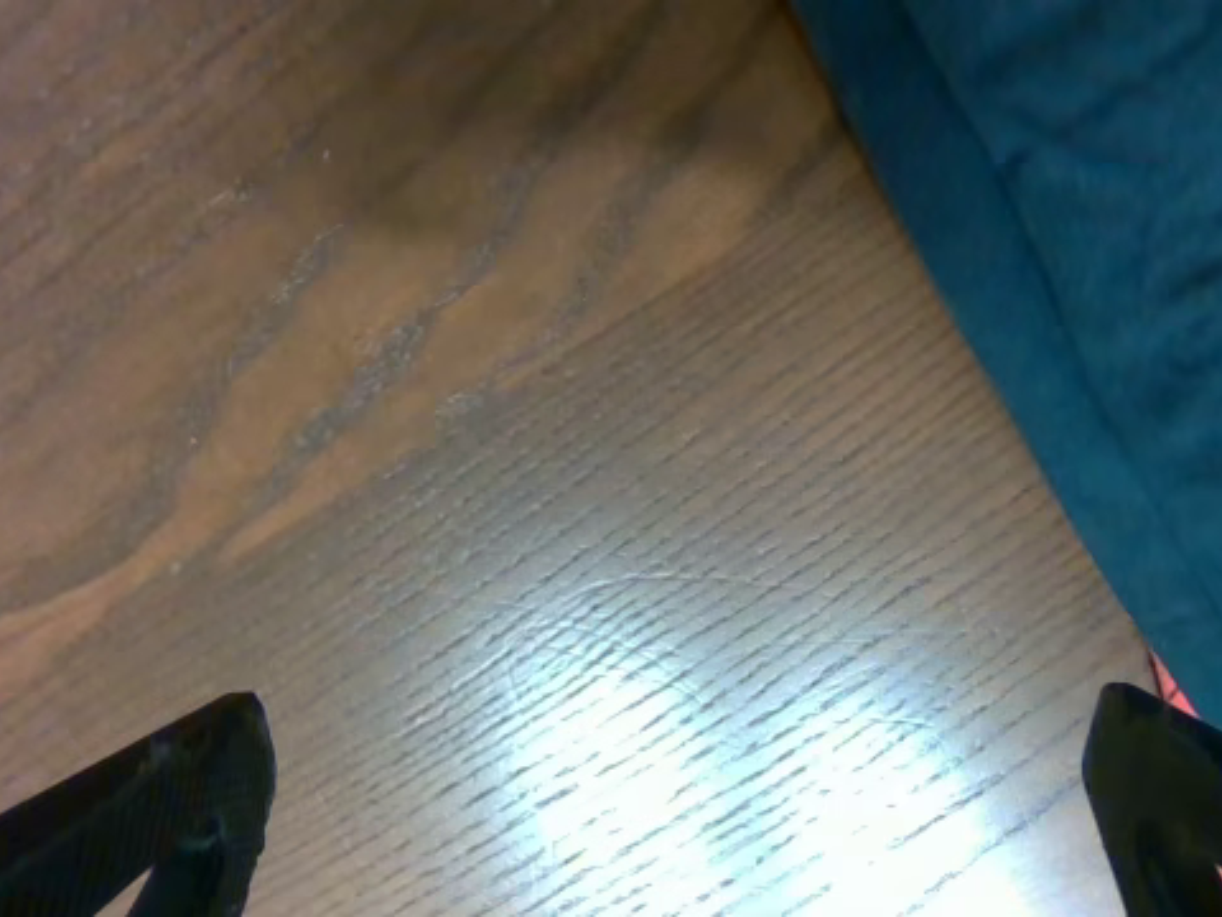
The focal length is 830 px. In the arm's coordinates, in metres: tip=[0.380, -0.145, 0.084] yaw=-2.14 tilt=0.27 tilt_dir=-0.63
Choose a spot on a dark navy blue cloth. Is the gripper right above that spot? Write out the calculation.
Dark navy blue cloth: pixel (1185, 177)
Going straight down, the gripper lands at: (667, 542)
Gap right in the image: about 0.101 m
Gap up in the image: about 0.078 m
Image right, in the arm's axes = (cos(yaw), sin(yaw)) = (cos(-2.14), sin(-2.14)) = (-0.539, -0.842)
Image up, in the arm's axes = (-sin(yaw), cos(yaw)) = (0.842, -0.539)
Move = gap right * image right + gap up * image up = 0.101 * (-0.539, -0.842) + 0.078 * (0.842, -0.539) = (0.011, -0.127) m
Target = tip + move = (0.380, -0.145) + (0.011, -0.127) = (0.391, -0.272) m
Length of the move = sqrt(0.011^2 + (-0.127)^2) = 0.127 m
Lined up (within 0.02 m)? 0.127 >= 0.02, so no
